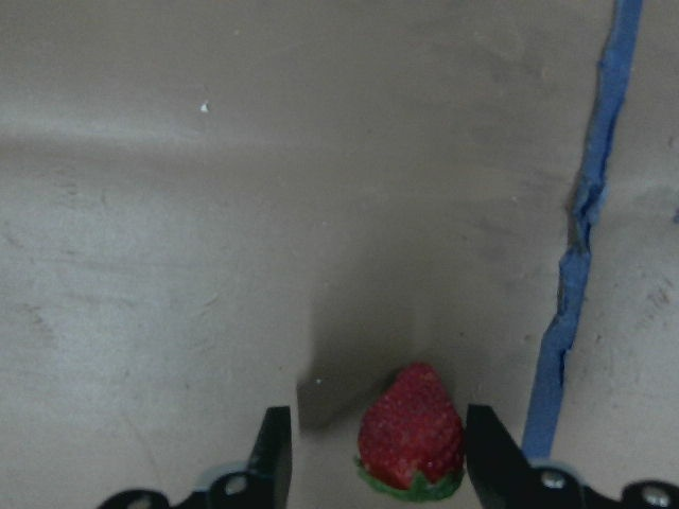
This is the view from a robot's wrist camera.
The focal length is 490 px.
How far back from the lens is the spot at pixel (664, 173)? Give it in m.

That's 0.144 m.

Using depth, how far is the spot at pixel (57, 21) from the spot at pixel (6, 25)? Give it in m.

Straight line: 0.015 m.

Find the distance between the spot at pixel (506, 177) and the camera. Give it in m.

I'd estimate 0.145 m.

